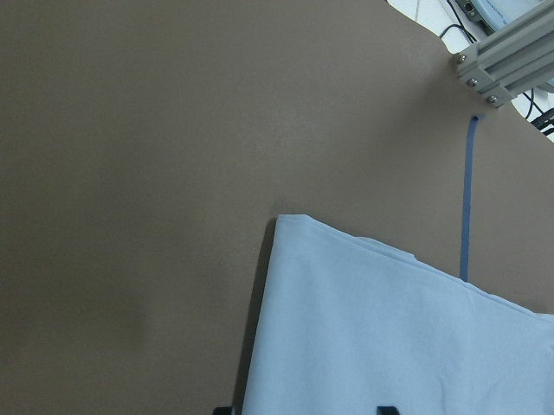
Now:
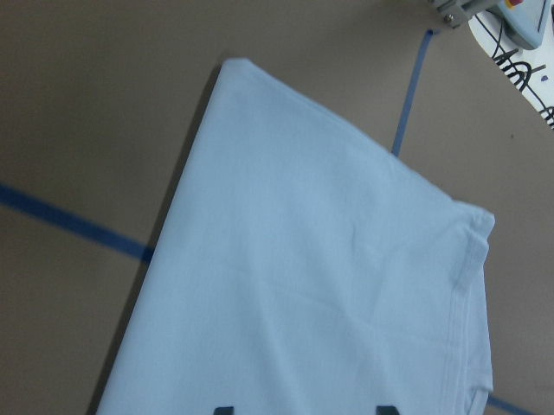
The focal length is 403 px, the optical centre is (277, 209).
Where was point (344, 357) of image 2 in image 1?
out of view
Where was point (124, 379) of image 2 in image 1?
out of view
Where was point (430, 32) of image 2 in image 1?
[475, 118]
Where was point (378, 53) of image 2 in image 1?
[428, 160]
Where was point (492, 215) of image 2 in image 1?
out of view
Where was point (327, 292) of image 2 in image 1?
out of view
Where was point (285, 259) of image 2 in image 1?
out of view
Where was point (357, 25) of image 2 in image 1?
[403, 135]
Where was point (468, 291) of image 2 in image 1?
out of view
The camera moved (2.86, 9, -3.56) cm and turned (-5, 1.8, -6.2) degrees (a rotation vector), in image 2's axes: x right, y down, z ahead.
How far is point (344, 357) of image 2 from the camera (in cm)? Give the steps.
Match in image 1: out of view, so can't triangulate
Depth by eye: about 31.4 cm
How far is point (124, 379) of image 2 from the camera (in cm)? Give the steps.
Match in image 1: out of view, so can't triangulate
Depth by eye: about 22.5 cm
